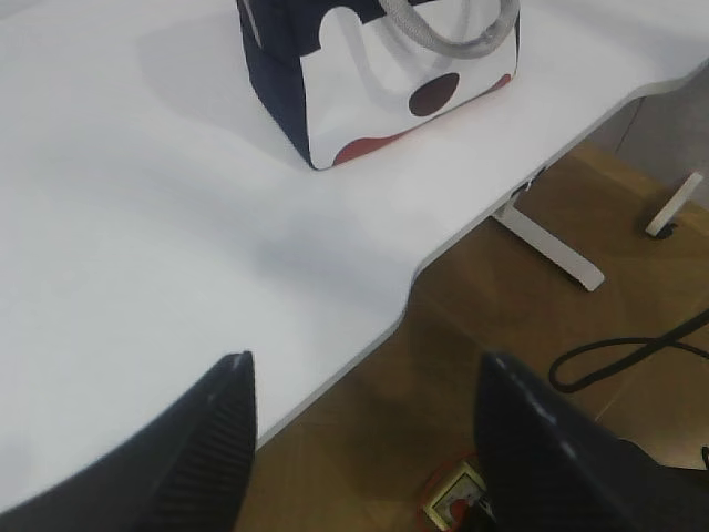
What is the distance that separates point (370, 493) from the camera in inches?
33.83

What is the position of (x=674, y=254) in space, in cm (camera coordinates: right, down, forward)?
(65.9, 0.9, 114.5)

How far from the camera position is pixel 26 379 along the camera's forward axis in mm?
304

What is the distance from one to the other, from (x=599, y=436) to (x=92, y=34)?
0.539 m

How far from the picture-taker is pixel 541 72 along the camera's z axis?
48.4cm

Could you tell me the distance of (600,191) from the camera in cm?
124.4

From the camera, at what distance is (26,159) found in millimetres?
400

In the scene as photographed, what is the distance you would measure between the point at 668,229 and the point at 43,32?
1.173m

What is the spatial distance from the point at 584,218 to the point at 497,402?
1194 millimetres

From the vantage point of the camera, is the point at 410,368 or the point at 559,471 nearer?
the point at 559,471

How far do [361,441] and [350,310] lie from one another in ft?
2.076

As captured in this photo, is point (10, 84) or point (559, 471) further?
point (10, 84)

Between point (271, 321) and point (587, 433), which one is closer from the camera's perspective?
point (587, 433)

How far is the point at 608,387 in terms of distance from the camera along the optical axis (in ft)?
3.197

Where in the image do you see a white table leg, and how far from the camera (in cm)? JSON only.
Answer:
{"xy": [554, 245], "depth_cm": 109.4}

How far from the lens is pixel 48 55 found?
472 mm

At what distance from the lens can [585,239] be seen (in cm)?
116.2

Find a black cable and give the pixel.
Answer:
[620, 355]

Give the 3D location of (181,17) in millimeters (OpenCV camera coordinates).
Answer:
(-166, -218, 513)
